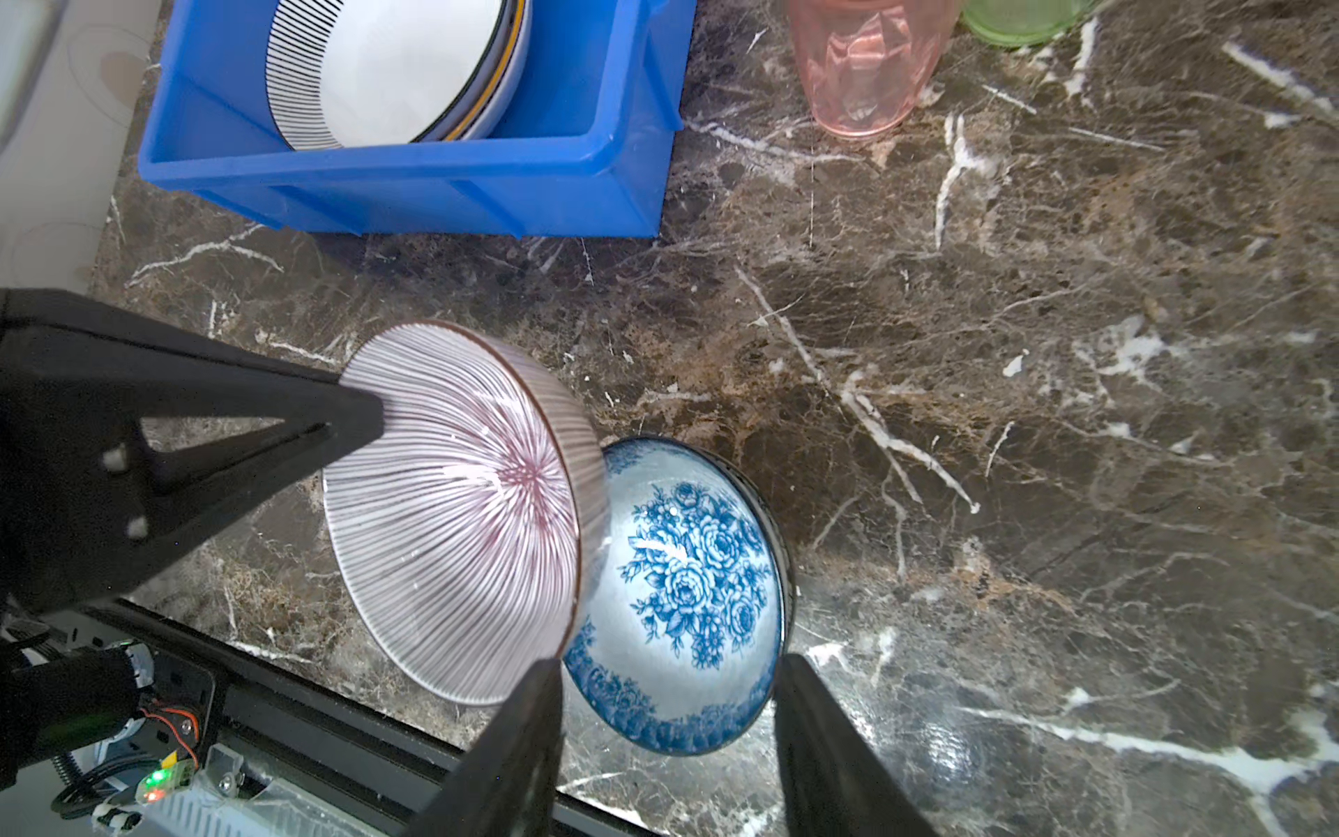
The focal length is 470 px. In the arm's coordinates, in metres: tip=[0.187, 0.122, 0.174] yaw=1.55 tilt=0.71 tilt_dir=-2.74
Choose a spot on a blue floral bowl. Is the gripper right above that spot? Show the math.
Blue floral bowl: at (676, 646)
Where the gripper would land: (756, 581)
Offset right in the image ≈ -0.041 m
Offset up in the image ≈ -0.032 m
Image right, in the arm's axes = (cos(yaw), sin(yaw)) = (cos(1.55), sin(1.55)) = (0.021, 1.000)
Image up, in the arm's axes = (-sin(yaw), cos(yaw)) = (-1.000, 0.021)
Move = offset right · image right + offset up · image up = -0.041 · (0.021, 1.000) + (-0.032) · (-1.000, 0.021) = (0.031, -0.042) m
New position = tip + move = (0.187, 0.122) + (0.031, -0.042) = (0.218, 0.080) m
Length of the move = √(0.031² + (-0.042)²) = 0.052 m
Lined up (within 0.02 m)? 0.052 ≥ 0.02, so no
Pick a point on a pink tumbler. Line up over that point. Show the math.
Pink tumbler: at (867, 44)
Where the gripper would land: (756, 581)
Offset right in the image ≈ 0.059 m
Offset up in the image ≈ 0.211 m
Image right, in the arm's axes = (cos(yaw), sin(yaw)) = (cos(1.55), sin(1.55)) = (0.021, 1.000)
Image up, in the arm's axes = (-sin(yaw), cos(yaw)) = (-1.000, 0.021)
Move = offset right · image right + offset up · image up = 0.059 · (0.021, 1.000) + 0.211 · (-1.000, 0.021) = (-0.210, 0.063) m
New position = tip + move = (0.187, 0.122) + (-0.210, 0.063) = (-0.023, 0.185) m
Length of the move = √((-0.210)² + 0.063²) = 0.219 m
Lined up already (within 0.02 m)? 0.219 ≥ 0.02, so no
